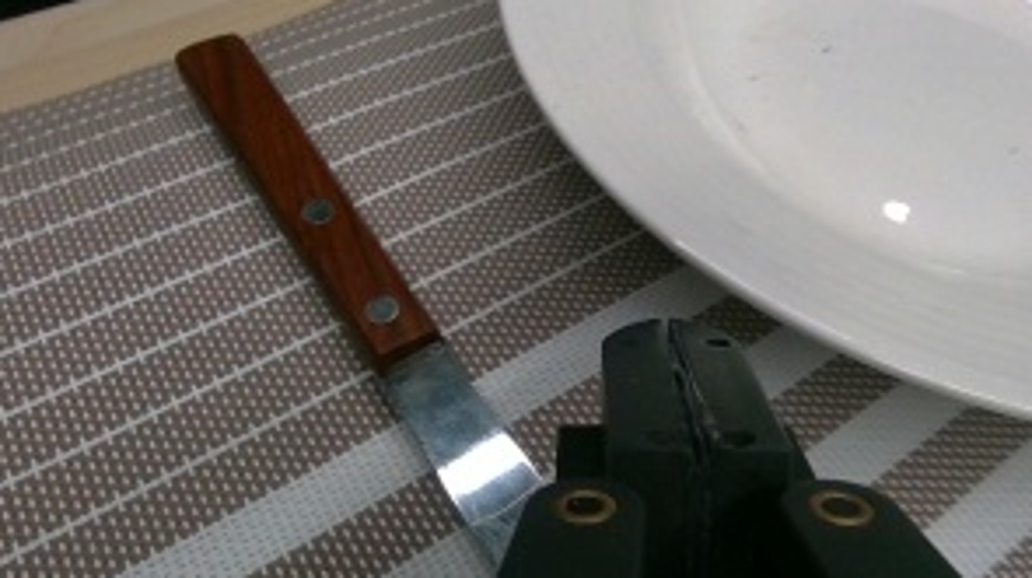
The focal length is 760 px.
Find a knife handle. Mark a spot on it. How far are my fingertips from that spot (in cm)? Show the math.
Where the fingertips would meet: pixel (667, 380), depth: about 11.2 cm
Knife handle: pixel (225, 75), depth: about 16.5 cm
Forward = object depth - fingertip depth = 16.5 - 11.2 = 5.3 cm
Right of the fingertips: about -9.1 cm
Down from the fingertips: about -6.3 cm
Straight-line distance = sqrt(forward^2 + right^2 + down^2) = sqrt(5.3^2 + (-9.1)^2 + (-6.3)^2) = 12.3 cm
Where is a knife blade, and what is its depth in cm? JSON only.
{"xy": [481, 467], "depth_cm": 12.7}
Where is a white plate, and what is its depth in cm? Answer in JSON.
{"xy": [970, 127], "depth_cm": 17.6}
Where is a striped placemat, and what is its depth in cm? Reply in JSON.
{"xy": [148, 485], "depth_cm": 12.4}
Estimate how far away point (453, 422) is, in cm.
13.1
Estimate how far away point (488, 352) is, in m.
0.142
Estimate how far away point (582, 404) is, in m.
0.138
